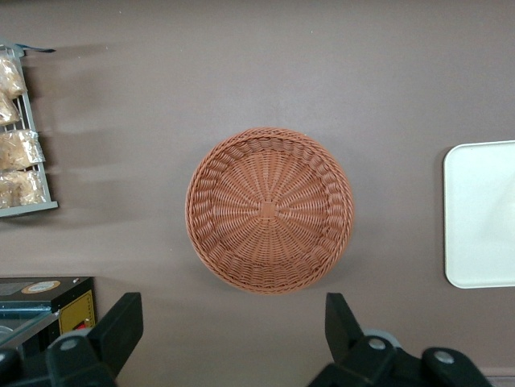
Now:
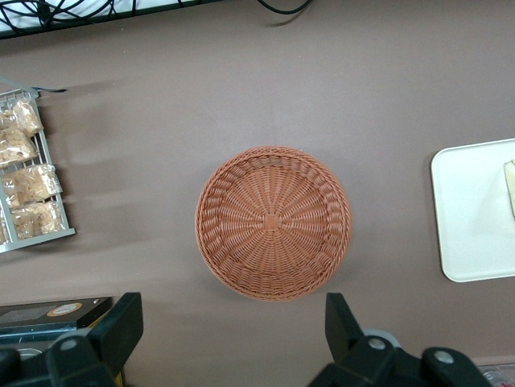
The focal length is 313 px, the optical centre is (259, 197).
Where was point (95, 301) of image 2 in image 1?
[74, 281]
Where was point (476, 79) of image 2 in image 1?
[504, 70]
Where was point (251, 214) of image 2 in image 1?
[246, 199]
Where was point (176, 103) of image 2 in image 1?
[174, 74]
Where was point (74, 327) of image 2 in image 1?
[48, 307]
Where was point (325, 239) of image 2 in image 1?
[323, 233]
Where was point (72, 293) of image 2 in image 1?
[50, 270]
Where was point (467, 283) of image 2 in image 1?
[469, 290]
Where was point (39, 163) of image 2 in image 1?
[22, 128]
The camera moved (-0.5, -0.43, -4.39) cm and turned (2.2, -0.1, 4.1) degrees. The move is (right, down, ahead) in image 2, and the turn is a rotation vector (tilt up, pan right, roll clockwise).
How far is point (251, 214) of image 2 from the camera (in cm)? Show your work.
In image 1: (246, 199)
Lens distortion: small
With the camera's turn undone = (246, 199) rotated by (-2.2, 0.1, -4.1) degrees = (247, 212)
Disparity in x = 247 - 251 = -4 px, too small to triangulate
Estimated depth ≈ 62.3 cm
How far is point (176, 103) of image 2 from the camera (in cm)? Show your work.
In image 1: (174, 74)
Lens distortion: small
With the camera's turn undone = (174, 74) rotated by (-2.2, 0.1, -4.1) degrees = (168, 94)
Disparity in y = 94 - 103 = -9 px, too small to triangulate
Estimated depth ≈ 63.4 cm
